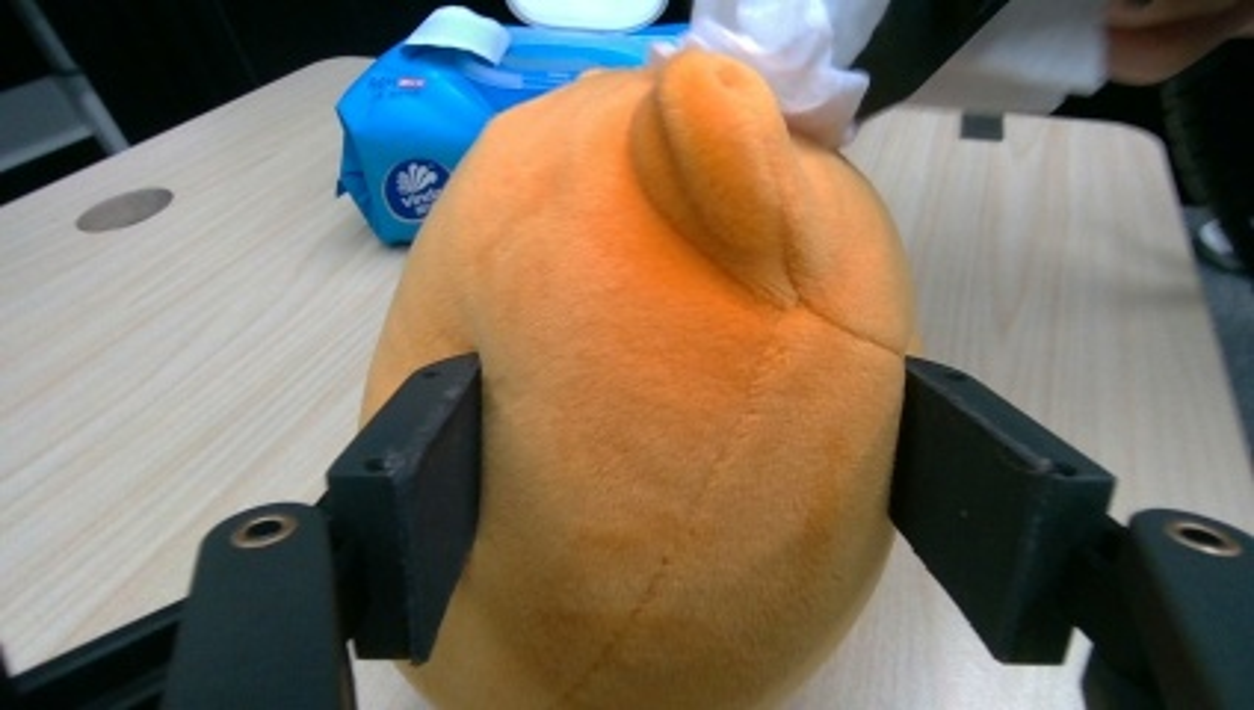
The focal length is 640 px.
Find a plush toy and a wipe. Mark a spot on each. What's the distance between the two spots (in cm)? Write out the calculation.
Plush toy: at (666, 341), depth ≈ 7.9 cm
Wipe: at (776, 51), depth ≈ 9.7 cm
Offset in the image plane ≈ 4.8 cm
Depth offset = 9.7 - 7.9 = 1.8 cm
Distance = √(offset in the image plane² + depth offset²) = √(4.8² + 1.8²) = 5.1 cm
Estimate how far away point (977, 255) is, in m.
0.271
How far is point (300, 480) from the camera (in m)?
0.209
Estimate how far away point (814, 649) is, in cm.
8.6
